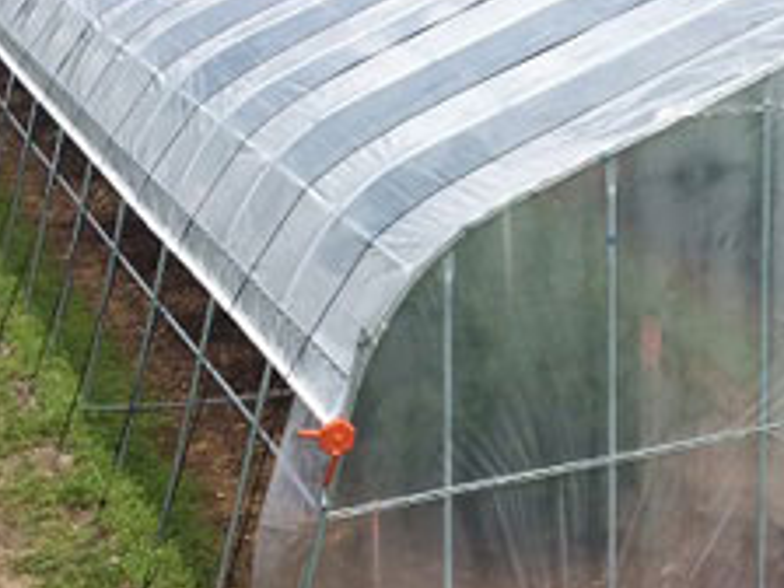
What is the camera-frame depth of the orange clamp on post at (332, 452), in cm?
852.3
